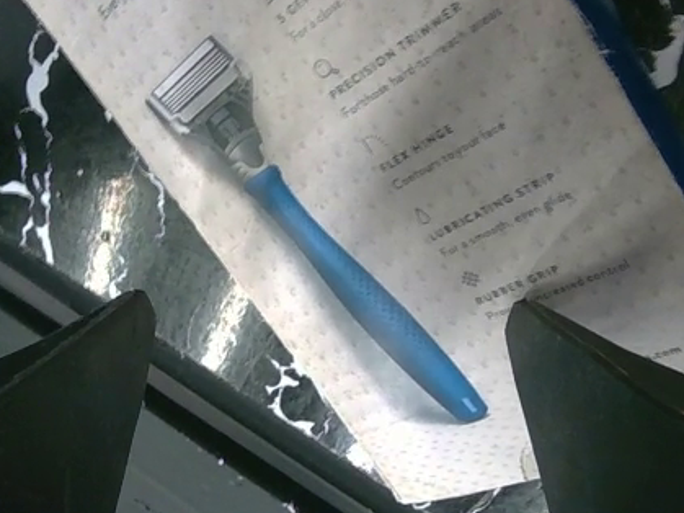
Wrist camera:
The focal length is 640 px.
Check whether the distance from the camera to the spot at 41,187 is below 7 inches.
[A] Yes
[B] No
B
Please compare the spot at 199,79 and the spot at 665,435 and say which is nearer to the camera.
[A] the spot at 199,79
[B] the spot at 665,435
B
i need the depth for the spot at 103,12
[A] 3.2 inches
[B] 6.0 inches
B
Along the viewing direction, how far away is the spot at 402,12?
[A] 5.0 inches
[B] 3.4 inches
A
What is the Euclidean distance between the spot at 103,12 and the spot at 199,79?
[A] 0.7 inches
[B] 1.2 inches
B
Now determine: the spot at 103,226 or the spot at 444,33, which is farther from the camera?
[A] the spot at 444,33
[B] the spot at 103,226
B
Quick check: how far is the spot at 665,435 from the spot at 444,33?
[A] 0.7 inches
[B] 3.2 inches
[C] 1.5 inches
[D] 7.0 inches
B
